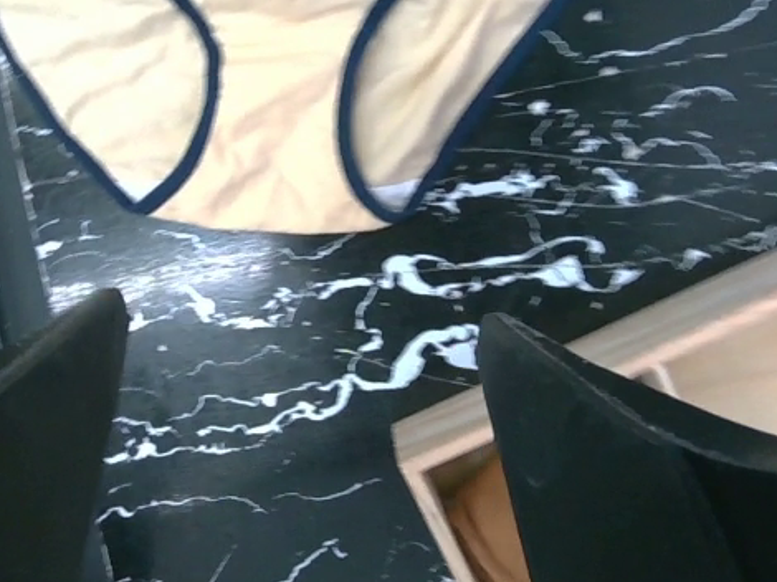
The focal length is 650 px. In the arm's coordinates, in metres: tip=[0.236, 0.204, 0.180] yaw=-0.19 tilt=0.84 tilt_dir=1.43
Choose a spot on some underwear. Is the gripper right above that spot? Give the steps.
Underwear: pixel (266, 32)
Going straight down, the gripper lands at: (318, 269)
Offset right in the picture ≈ -0.024 m
Offset up in the picture ≈ 0.113 m
Picture right, in the arm's axes = (cos(yaw), sin(yaw)) = (cos(-0.19), sin(-0.19)) = (0.982, -0.189)
Picture up, in the arm's axes = (-sin(yaw), cos(yaw)) = (0.189, 0.982)
Move = offset right × picture right + offset up × picture up = -0.024 × (0.982, -0.189) + 0.113 × (0.189, 0.982) = (-0.002, 0.116) m
New position = tip + move = (0.236, 0.204) + (-0.002, 0.116) = (0.234, 0.320) m
Distance to move = √((-0.002)² + 0.116²) = 0.116 m
Lined up (within 0.02 m)? 0.116 ≥ 0.02, so no
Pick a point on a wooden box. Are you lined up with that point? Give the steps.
Wooden box: pixel (762, 349)
Going straight down, the gripper lands at: (318, 269)
Offset right in the picture ≈ 0.210 m
Offset up in the picture ≈ -0.038 m
Picture right, in the arm's axes = (cos(yaw), sin(yaw)) = (cos(-0.19), sin(-0.19)) = (0.982, -0.189)
Picture up, in the arm's axes = (-sin(yaw), cos(yaw)) = (0.189, 0.982)
Move = offset right × picture right + offset up × picture up = 0.210 × (0.982, -0.189) + (-0.038) × (0.189, 0.982) = (0.199, -0.077) m
New position = tip + move = (0.236, 0.204) + (0.199, -0.077) = (0.435, 0.127) m
Distance to move = √(0.199² + (-0.077)²) = 0.213 m
Lined up (within 0.02 m)? 0.213 ≥ 0.02, so no
